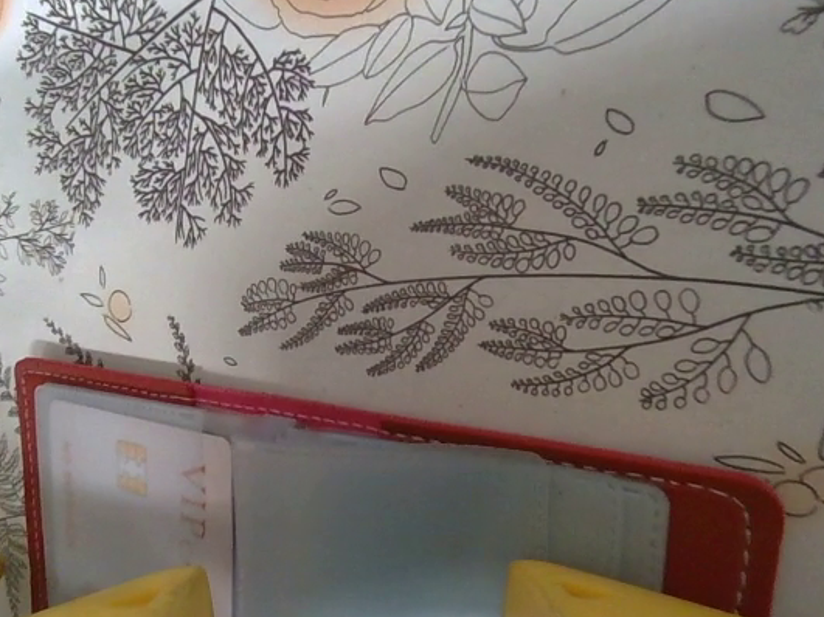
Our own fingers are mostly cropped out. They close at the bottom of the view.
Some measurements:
Where's the pale VIP card @ x=135, y=489 relative to the claw, left or right?
Left
By how much should the gripper move forward to bring its tips level with the pale VIP card @ x=135, y=489?
4.1 cm
